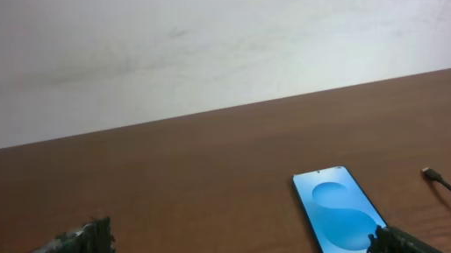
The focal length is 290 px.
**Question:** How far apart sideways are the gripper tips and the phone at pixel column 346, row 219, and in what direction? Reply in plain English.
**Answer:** Probably 106 mm to the right.

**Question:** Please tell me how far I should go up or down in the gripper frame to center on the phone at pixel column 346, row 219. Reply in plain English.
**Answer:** Move 142 mm down.

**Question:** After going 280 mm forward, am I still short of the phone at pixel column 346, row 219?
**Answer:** no

